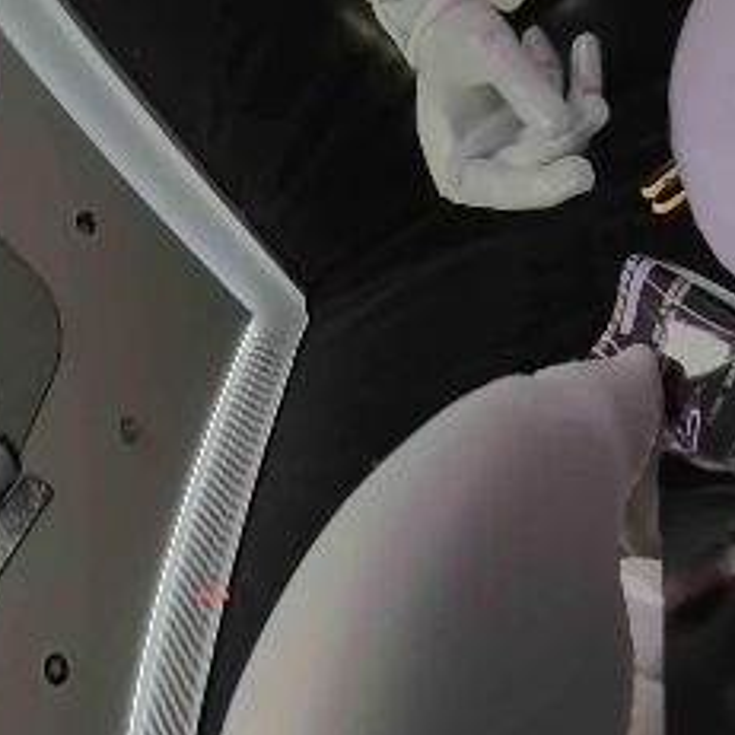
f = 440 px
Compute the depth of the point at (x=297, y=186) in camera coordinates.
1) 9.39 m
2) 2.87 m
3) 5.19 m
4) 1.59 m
4
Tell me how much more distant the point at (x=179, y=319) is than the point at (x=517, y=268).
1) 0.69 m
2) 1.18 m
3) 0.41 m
3
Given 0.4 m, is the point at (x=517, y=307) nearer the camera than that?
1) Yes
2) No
2
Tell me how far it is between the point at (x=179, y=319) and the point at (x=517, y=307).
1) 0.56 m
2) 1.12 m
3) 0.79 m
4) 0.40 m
2
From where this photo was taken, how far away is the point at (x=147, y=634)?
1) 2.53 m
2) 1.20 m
2
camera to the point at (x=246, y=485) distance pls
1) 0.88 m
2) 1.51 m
2
